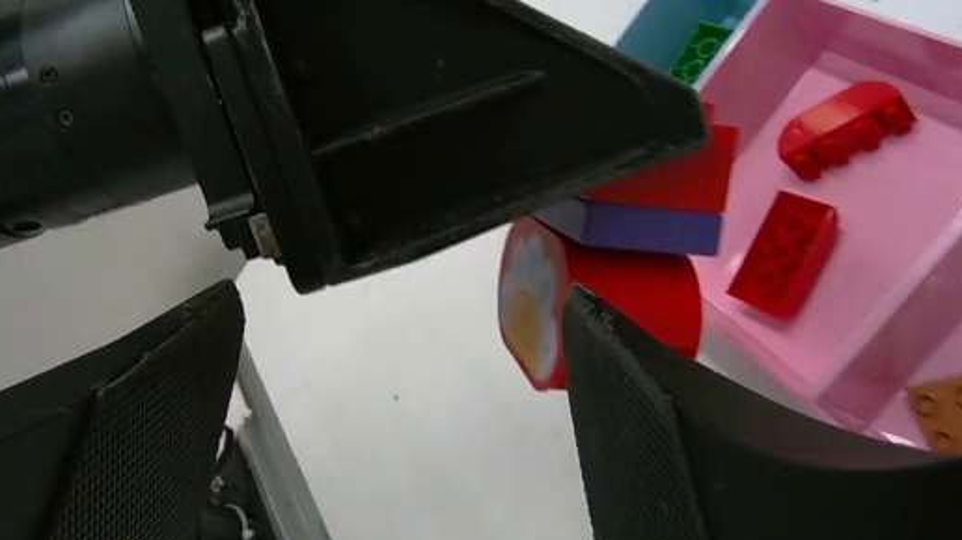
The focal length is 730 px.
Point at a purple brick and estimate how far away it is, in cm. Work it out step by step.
Position in the image: (631, 228)
Opposite edges: (535, 216), (719, 238)
Size in the image = sqrt((719 - 535)**2 + (238 - 216)**2) = 185 px
Physical size ~ 4.1 cm
Distance from the camera = focal length * physical size / size in the image = 730 * 4.1 / 185 = 16.2 cm
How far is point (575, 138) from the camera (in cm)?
14.4
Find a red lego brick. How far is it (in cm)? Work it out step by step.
Position in the image: (793, 244)
Opposite edges: (759, 310), (815, 201)
Size in the image = sqrt((815 - 759)**2 + (310 - 201)**2) = 123 px
Physical size ~ 6.4 cm
Distance from the camera = focal length * physical size / size in the image = 730 * 6.4 / 123 = 38.0 cm
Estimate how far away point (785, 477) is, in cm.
5.7
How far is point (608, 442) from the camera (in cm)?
11.0
